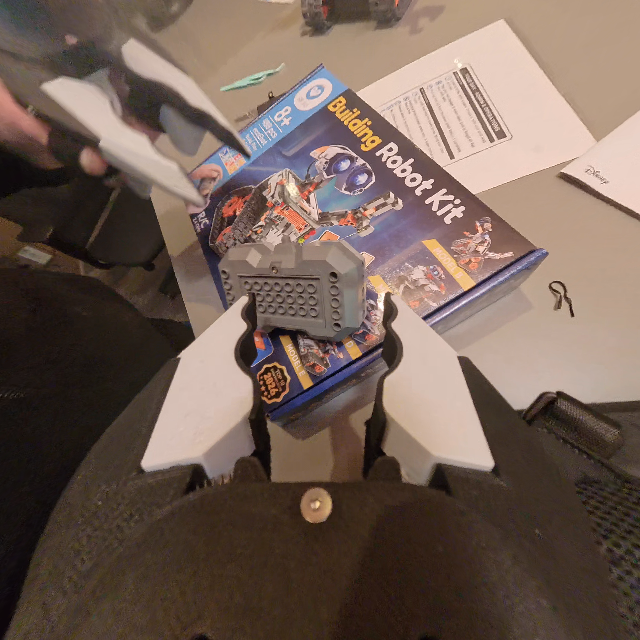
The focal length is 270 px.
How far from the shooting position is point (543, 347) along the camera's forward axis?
0.202 meters

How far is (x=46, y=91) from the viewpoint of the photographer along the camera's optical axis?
15.9 cm

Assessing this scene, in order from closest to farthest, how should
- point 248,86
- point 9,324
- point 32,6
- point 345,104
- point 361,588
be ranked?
point 361,588 < point 32,6 < point 9,324 < point 345,104 < point 248,86

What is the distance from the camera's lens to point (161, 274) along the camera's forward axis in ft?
5.934

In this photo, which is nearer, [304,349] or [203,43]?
[304,349]

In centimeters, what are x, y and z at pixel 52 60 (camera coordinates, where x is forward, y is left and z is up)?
(16.2, 16.2, 15.7)

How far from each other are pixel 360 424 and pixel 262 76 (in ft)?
1.830

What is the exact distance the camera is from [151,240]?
3.806 ft

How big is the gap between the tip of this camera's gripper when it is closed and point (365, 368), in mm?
75

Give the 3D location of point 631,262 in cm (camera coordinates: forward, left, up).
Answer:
(19.9, -23.0, 4.3)

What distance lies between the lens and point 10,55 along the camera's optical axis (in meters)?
0.154

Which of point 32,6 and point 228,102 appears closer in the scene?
point 32,6

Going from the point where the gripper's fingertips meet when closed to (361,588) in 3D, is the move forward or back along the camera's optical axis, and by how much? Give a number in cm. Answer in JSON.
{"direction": "back", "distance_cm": 11.2}

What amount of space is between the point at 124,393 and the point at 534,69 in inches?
20.23

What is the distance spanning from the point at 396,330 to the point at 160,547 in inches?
3.43

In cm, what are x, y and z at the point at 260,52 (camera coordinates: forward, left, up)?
(47.7, 10.6, 47.5)

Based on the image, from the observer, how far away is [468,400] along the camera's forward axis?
0.075 m

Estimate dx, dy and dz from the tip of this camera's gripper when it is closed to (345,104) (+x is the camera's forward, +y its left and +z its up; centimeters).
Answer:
(12.4, -2.6, 20.7)

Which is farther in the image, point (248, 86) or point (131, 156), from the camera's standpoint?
point (248, 86)

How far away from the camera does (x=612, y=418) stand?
0.138 meters

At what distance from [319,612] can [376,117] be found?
0.327 m

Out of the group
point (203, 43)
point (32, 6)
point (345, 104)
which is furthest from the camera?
point (203, 43)

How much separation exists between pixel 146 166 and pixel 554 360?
0.316 meters

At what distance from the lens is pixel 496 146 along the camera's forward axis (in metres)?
0.264

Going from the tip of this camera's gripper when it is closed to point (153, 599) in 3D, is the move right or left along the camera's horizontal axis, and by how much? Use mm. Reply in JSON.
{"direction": "left", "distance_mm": 25}

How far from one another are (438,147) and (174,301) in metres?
1.787

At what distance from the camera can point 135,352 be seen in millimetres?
282
